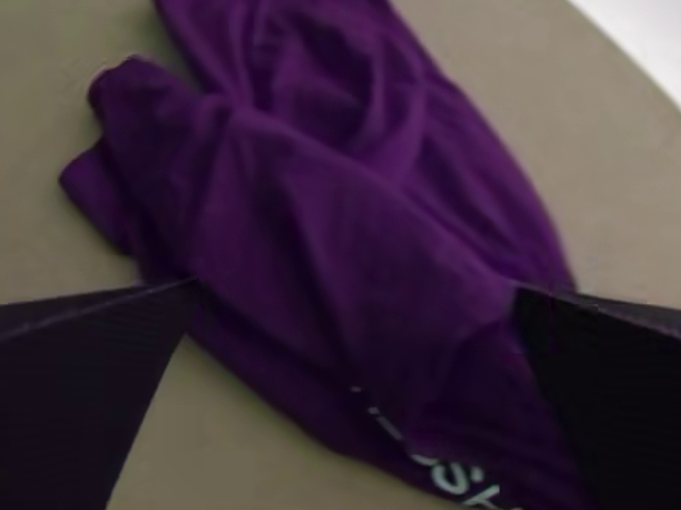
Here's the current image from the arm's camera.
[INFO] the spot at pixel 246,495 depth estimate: 28cm
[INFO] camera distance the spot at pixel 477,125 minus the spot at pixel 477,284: 10cm
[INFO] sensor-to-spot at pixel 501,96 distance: 39cm
